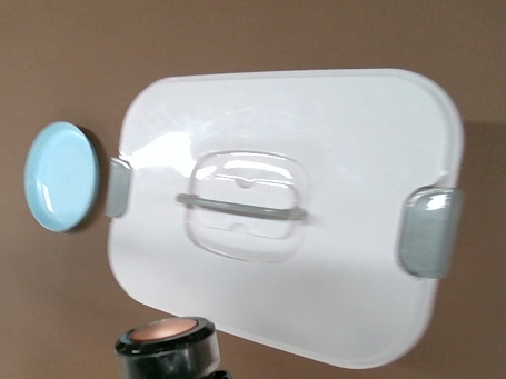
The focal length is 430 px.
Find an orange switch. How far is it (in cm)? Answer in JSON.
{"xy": [168, 357], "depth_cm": 13.3}
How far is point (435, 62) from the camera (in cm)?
44.1
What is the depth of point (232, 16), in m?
0.566
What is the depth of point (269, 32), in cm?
53.8
